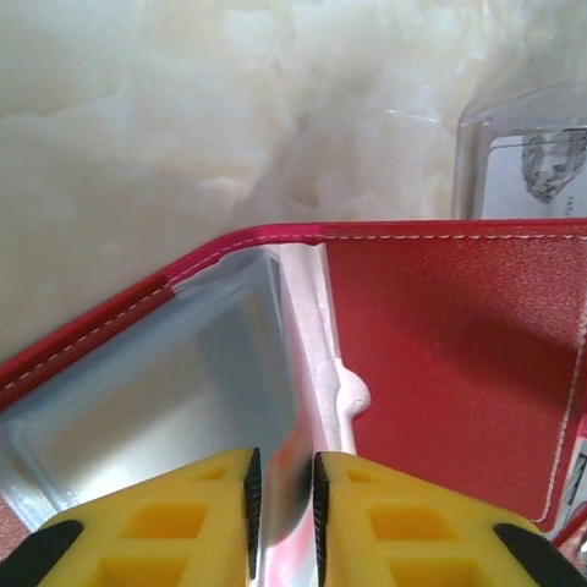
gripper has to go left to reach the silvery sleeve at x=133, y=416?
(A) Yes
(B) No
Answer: A
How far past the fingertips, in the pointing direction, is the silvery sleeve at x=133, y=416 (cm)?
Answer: 1.1 cm
